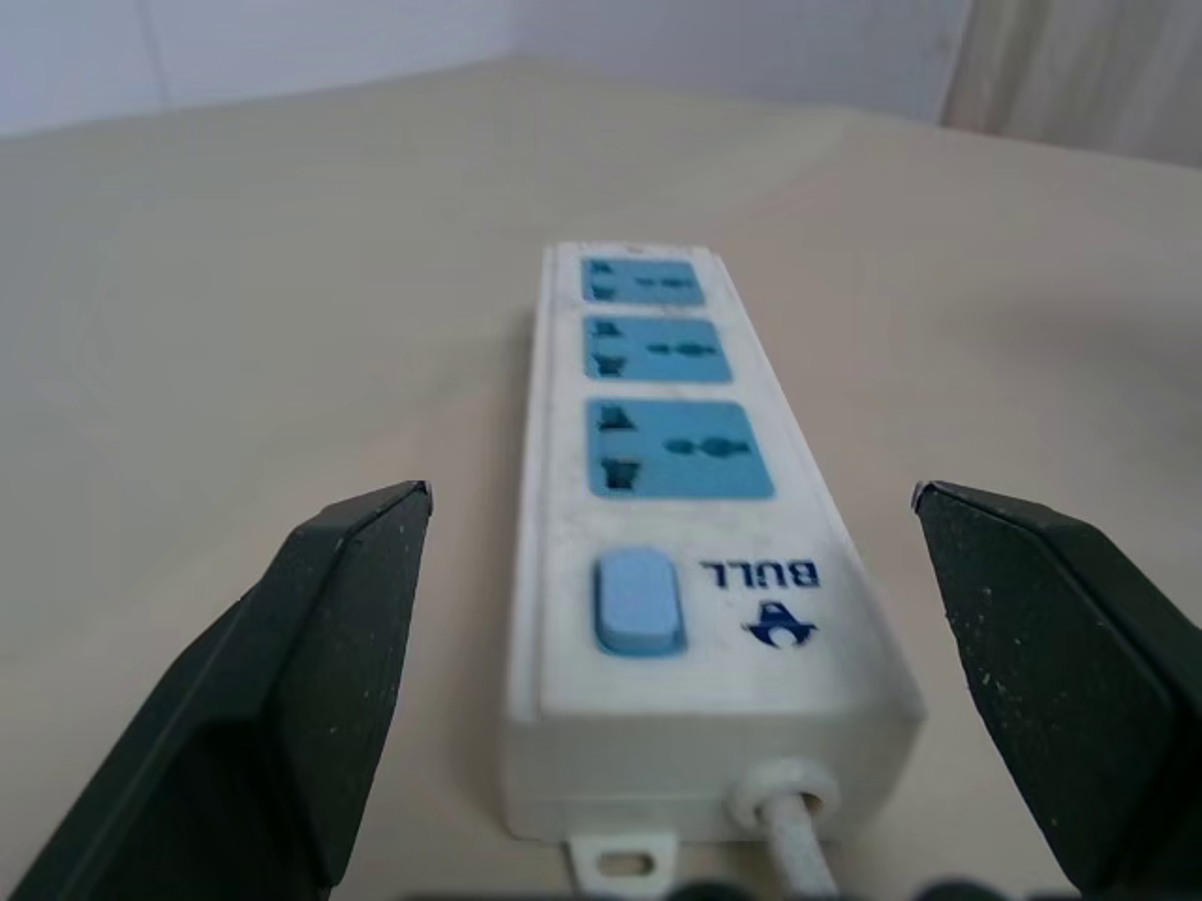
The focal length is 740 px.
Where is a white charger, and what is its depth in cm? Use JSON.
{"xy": [710, 684], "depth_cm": 9.4}
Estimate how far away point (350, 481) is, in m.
0.18
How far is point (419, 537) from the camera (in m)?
0.10
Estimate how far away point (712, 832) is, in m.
0.11
